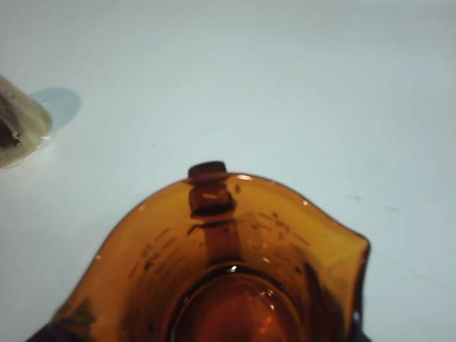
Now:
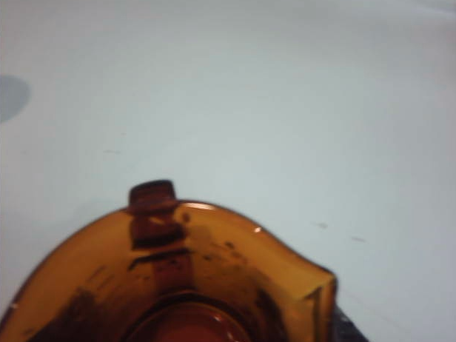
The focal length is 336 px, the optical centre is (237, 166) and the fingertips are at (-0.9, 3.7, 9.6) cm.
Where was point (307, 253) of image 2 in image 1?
[343, 222]
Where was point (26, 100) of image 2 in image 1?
[77, 107]
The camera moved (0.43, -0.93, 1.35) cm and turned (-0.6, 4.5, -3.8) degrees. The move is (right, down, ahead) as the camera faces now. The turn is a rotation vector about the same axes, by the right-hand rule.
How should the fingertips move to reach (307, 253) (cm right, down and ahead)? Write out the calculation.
Match in image 1: (343, 222)
Lens distortion: small
With the camera's turn undone = (343, 222) rotated by (0.6, -4.5, 3.8) degrees = (311, 223)
Disparity in y = 223 - 253 = -30 px
Pixels from centre = 223 - 166 = 57 px
Depth = (focal length × move down - pixels from centre × move ahead) / disparity = (336 × (-0.93) - 57 × 1.35) / (-30) = (-312.48 - 76.95) / (-30) = -389.43 / (-30) = 13.0 cm
Right of the camera = (x - centre x) × depth / focal length = (307 - 237) × 13.0 / 336 = 2.7 cm
Down from the camera = (y - centre y) × depth / focal length = (253 - 166) × 13.0 / 336 = 3.4 cm
From the fingertips = (right, down, depth) - fingertips = (2.7, 3.4, 13.0) - (-0.9, 3.7, 9.6) = (3.6, -0.3, 3.4) cm
Between the fingers? no
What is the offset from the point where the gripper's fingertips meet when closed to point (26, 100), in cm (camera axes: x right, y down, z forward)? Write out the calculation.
Match in image 1: (77, 107)
Lens distortion: small
With the camera's turn undone = (77, 107) rotated by (0.6, -4.5, 3.8) degrees = (48, 89)
Disparity in x = 48 - 26 = 22 px
Pixels from centre = 48 - 237 = -189 px
Depth = (focal length × move right - pixels from centre × move ahead) / disparity = (336 × 0.43 - (-189) × 1.35) / 22 = (144.48 - (-255.15)) / 22 = 399.63 / 22 = 18.2 cm
Right of the camera = (x - centre x) × depth / focal length = (26 - 237) × 18.2 / 336 = -11.4 cm
Down from the camera = (y - centre y) × depth / focal length = (100 - 166) × 18.2 / 336 = -3.6 cm
From the fingertips = (right, down, depth) - fingertips = (-11.4, -3.6, 18.2) - (-0.9, 3.7, 9.6) = (-10.5, -7.3, 8.6) cm
Between the fingers? no
